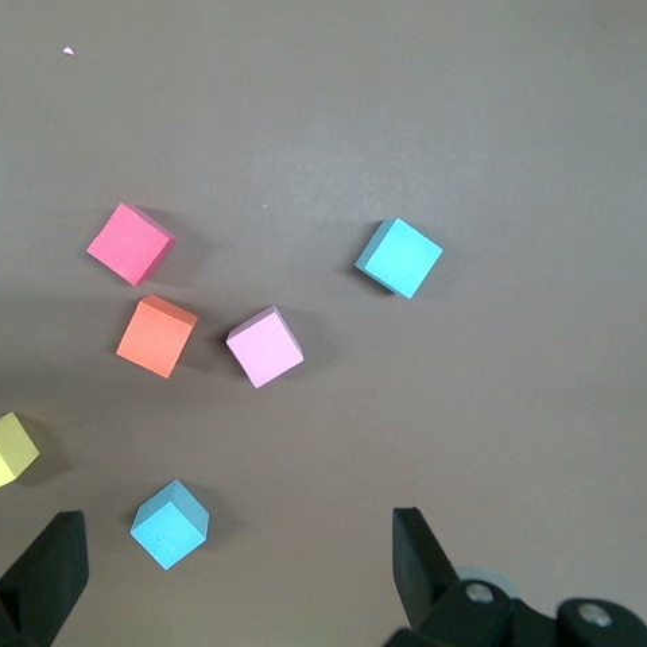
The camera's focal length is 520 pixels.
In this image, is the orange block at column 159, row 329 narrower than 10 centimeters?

yes

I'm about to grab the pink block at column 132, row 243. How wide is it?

approximately 6.3 centimeters

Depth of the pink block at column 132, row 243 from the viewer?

approximately 51.8 centimeters

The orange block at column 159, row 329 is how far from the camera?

approximately 53.6 centimeters

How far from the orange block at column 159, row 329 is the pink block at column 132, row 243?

approximately 9.1 centimeters

